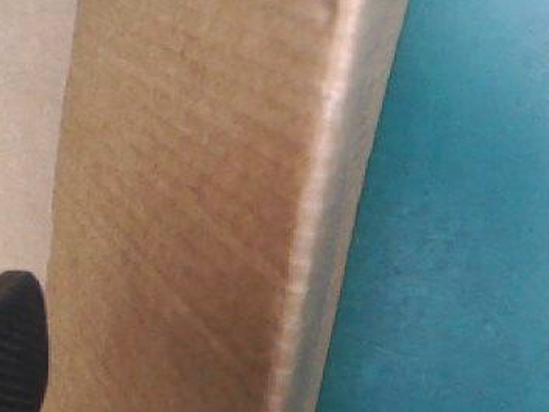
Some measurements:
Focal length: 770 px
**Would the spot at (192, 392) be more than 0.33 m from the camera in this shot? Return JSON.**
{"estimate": false}

